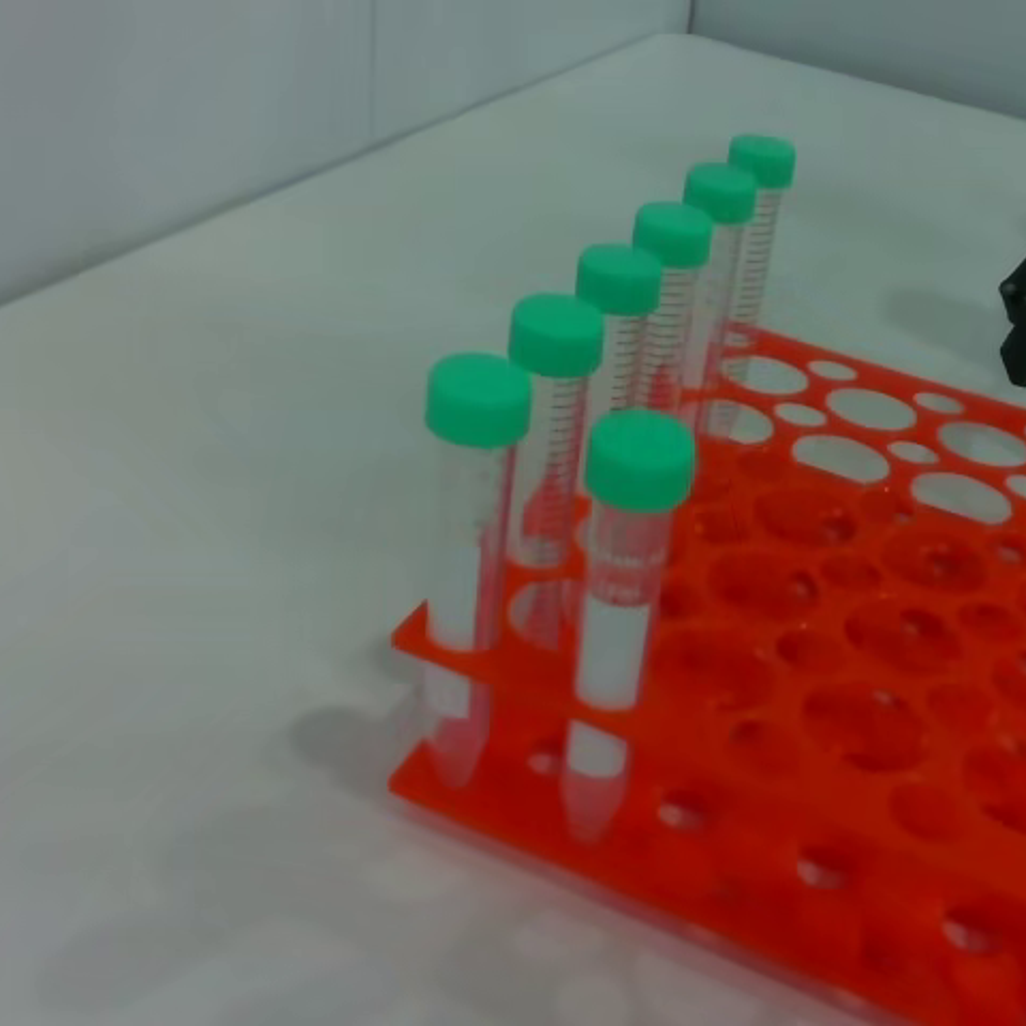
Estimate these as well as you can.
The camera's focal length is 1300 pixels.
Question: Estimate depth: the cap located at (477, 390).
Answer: About 253 mm.

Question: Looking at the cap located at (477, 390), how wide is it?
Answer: About 19 mm.

